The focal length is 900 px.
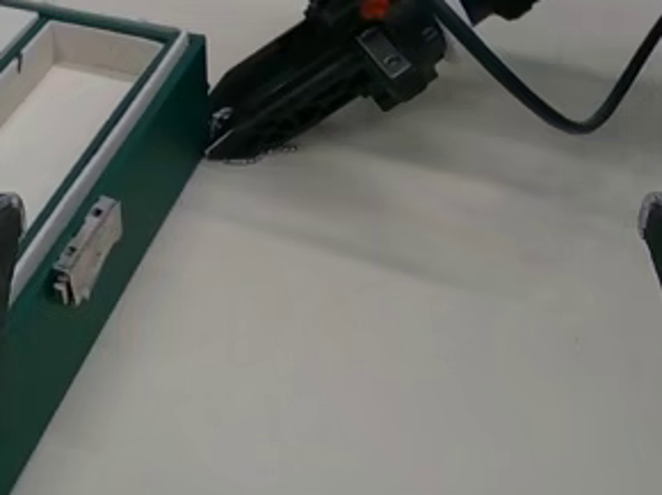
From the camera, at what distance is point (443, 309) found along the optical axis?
0.33 meters

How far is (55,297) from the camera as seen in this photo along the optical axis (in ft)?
0.85

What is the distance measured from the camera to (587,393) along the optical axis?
307mm

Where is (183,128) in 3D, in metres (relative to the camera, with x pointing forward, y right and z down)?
(0.340, -0.057, -0.046)

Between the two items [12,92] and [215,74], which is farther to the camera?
[215,74]

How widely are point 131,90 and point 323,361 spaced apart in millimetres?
114

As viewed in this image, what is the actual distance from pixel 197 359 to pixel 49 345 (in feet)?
0.19

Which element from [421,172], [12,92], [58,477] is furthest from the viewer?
[421,172]

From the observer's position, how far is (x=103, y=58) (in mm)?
344

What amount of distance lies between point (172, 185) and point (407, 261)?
9.4 cm

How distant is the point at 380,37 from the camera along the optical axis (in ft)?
1.10

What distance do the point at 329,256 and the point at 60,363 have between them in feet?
0.36

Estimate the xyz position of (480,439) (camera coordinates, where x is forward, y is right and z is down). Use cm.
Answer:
(29.4, 4.6, 5.9)

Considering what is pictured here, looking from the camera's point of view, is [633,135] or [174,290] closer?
[174,290]

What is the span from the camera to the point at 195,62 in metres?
0.33

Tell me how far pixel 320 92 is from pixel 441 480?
6.06 inches

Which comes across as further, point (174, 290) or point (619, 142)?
point (619, 142)

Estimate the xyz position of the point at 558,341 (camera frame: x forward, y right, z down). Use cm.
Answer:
(32.0, 7.7, 3.1)

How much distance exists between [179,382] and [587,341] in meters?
0.14

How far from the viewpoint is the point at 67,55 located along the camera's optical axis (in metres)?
0.35

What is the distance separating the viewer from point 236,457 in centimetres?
28.4

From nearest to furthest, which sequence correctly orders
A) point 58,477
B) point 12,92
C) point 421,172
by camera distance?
point 58,477, point 12,92, point 421,172

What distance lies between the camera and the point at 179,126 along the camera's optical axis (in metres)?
0.33
